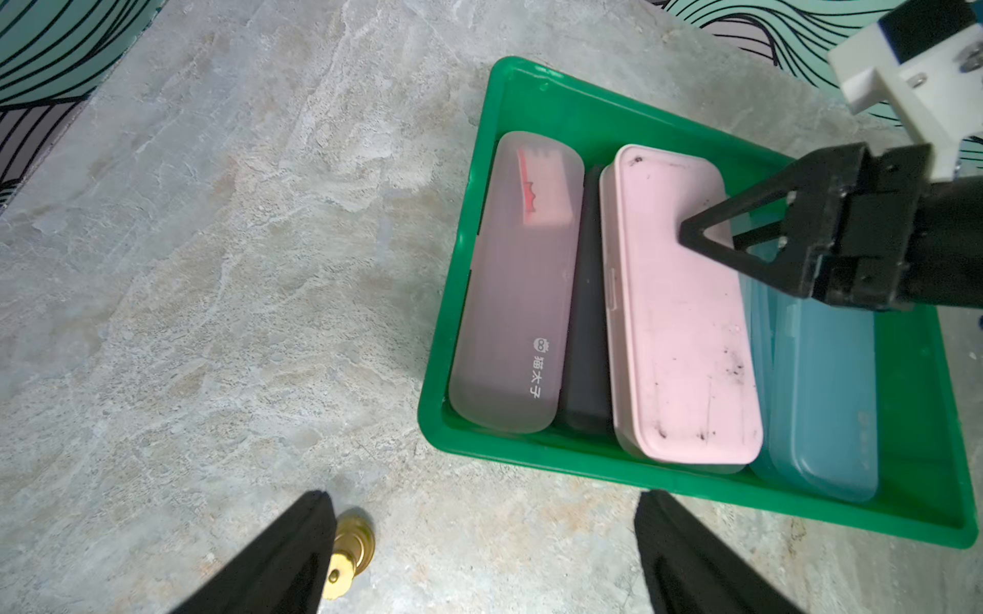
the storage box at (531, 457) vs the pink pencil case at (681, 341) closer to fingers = The storage box
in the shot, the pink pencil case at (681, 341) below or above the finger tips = Above
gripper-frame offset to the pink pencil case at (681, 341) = Right: 127 mm, down: 30 mm and forward: 128 mm
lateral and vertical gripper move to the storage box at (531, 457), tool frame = Right: 23 mm and down: 56 mm
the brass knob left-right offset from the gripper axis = Left: 70 mm
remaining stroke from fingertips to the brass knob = 40 mm
